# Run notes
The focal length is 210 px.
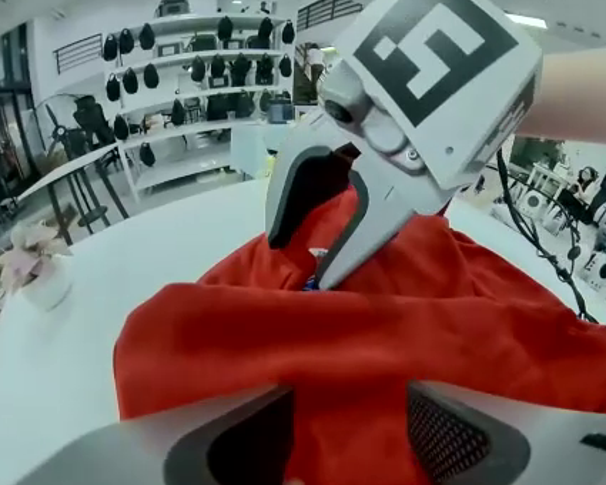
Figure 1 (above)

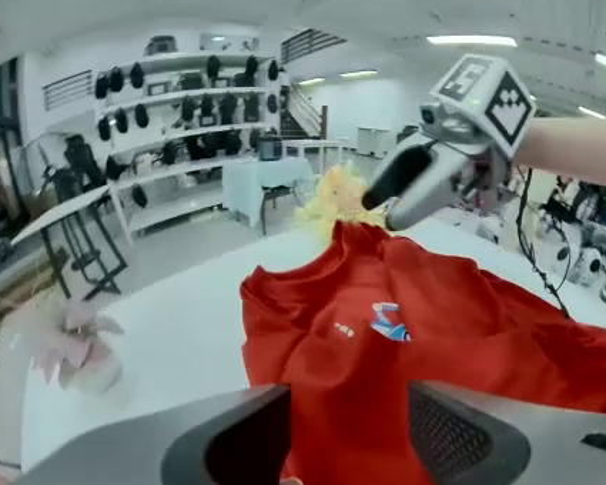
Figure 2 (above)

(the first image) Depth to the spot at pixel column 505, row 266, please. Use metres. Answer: 0.177
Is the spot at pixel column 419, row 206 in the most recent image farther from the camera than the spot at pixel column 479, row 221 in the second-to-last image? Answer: no
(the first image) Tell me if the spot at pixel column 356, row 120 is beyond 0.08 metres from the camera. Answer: yes
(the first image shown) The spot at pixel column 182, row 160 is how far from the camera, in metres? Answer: 2.820
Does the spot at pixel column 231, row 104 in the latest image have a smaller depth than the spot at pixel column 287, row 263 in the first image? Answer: no
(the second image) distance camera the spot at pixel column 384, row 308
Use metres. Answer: 0.219
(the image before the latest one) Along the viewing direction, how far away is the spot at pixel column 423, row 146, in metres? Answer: 0.081
